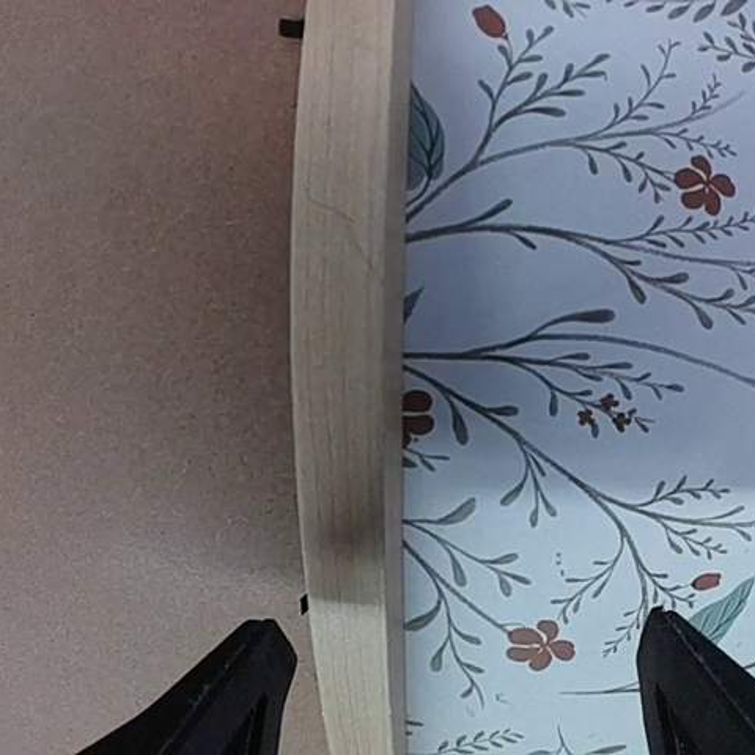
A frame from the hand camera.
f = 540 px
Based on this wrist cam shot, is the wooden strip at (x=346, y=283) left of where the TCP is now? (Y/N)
Y.

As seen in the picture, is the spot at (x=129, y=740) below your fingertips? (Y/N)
Y.

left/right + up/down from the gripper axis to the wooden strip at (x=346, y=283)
It's 0.021 metres left and 0.061 metres up in the gripper's frame.

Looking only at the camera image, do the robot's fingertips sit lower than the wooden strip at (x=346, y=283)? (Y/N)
Y.

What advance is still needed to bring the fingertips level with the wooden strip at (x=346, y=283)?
About 0.031 metres, forward only.

